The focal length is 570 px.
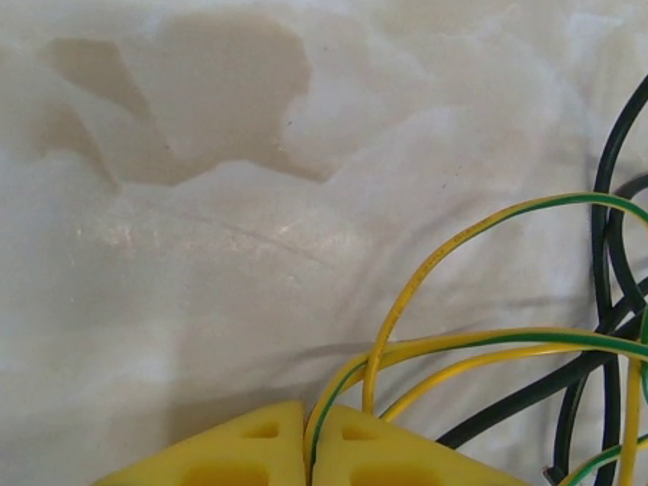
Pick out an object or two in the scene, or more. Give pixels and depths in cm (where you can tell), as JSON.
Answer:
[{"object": "yellow-green cable", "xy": [505, 342]}, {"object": "tabletop", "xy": [143, 237], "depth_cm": 8.1}, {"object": "black cable", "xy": [609, 153]}]

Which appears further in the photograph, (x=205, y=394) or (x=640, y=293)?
(x=640, y=293)

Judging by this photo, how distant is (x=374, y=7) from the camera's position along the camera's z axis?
0.100 m

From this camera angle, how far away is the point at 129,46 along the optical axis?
78mm

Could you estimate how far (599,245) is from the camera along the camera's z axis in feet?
0.443

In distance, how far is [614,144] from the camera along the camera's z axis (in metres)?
0.134

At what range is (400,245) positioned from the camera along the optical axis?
0.106 meters

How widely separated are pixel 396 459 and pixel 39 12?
0.074 metres

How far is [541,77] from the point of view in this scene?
0.407 feet

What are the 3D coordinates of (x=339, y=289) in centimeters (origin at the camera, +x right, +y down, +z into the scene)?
(0.3, 0.8, 9.9)

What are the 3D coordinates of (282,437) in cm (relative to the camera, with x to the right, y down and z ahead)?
(-0.6, 2.7, 7.8)

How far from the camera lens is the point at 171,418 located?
85 mm

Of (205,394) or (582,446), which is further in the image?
(582,446)

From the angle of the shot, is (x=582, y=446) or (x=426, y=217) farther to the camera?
(x=582, y=446)

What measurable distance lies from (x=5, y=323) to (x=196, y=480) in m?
0.032

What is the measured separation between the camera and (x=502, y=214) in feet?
0.386

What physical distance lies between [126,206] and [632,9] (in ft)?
0.433

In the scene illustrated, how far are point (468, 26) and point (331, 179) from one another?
45mm
